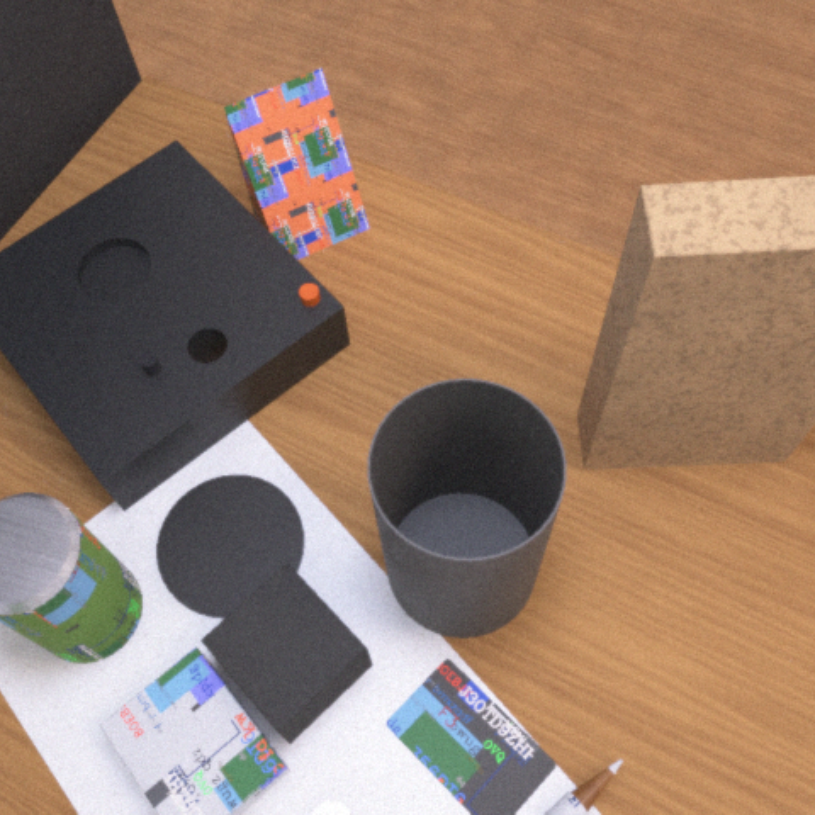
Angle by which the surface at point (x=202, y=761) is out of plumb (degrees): 90
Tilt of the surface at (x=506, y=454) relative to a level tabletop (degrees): 90
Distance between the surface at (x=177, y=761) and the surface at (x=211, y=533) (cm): 14
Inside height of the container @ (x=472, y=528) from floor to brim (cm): 15
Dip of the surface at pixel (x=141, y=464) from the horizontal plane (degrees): 89
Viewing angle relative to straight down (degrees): 27
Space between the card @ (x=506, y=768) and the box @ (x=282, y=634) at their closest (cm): 3
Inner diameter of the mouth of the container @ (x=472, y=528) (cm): 9
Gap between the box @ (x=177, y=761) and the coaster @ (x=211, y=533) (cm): 2
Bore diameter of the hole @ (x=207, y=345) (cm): 3
